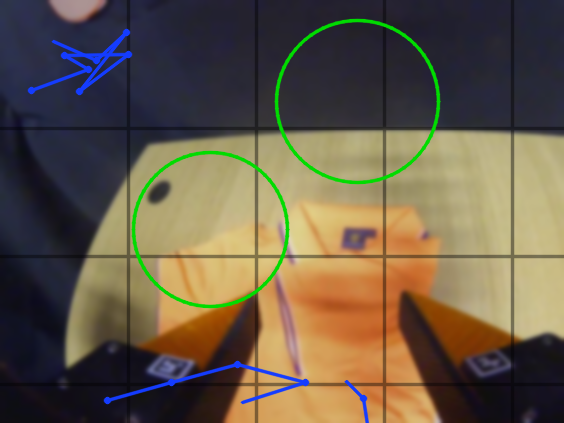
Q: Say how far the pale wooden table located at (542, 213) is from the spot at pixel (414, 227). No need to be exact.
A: 20 centimeters
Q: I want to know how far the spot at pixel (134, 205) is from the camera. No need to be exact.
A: 52 centimeters
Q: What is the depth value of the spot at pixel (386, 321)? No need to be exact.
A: 25 centimeters
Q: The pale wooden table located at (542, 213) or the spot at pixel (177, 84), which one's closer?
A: the pale wooden table located at (542, 213)
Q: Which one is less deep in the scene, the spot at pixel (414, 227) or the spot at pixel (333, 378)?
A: the spot at pixel (333, 378)
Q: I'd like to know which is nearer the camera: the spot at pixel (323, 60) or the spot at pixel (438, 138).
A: the spot at pixel (323, 60)
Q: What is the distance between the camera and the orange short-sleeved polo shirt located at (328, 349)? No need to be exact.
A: 25 centimeters
